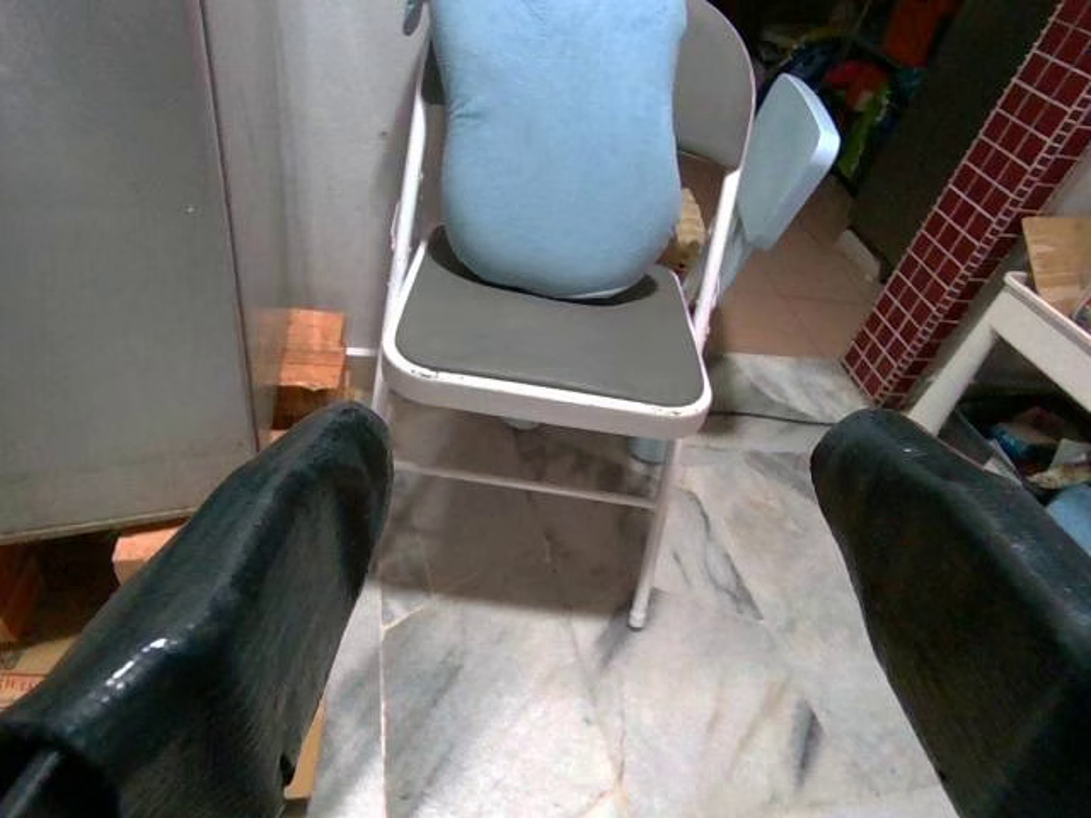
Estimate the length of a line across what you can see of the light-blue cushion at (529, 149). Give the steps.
True size ≈ 28.1 cm
Opposite edges: (445, 149), (674, 149)
Size in pixels = 674 − 445 = 229 px
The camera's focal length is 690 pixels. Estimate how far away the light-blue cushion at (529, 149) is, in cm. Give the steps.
Depth = focal length × true size ÷ size in pixels = 690 × 28.1 ÷ 229 = 84.7 cm
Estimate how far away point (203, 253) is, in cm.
59.3
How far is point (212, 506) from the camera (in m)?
0.070
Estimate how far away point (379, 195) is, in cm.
104.7
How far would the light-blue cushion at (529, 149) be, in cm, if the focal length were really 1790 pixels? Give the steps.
Depth = focal length × true size ÷ size in pixels = 1790 × 28.1 ÷ 229 = 219.6 cm
